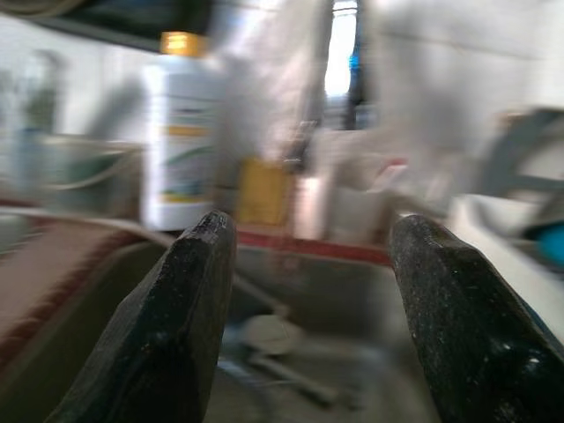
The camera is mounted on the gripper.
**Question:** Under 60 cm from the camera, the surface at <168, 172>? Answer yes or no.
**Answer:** yes

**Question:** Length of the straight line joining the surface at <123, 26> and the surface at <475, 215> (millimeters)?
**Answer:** 471 mm

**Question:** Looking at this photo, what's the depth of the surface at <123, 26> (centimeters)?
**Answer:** 41.1 cm

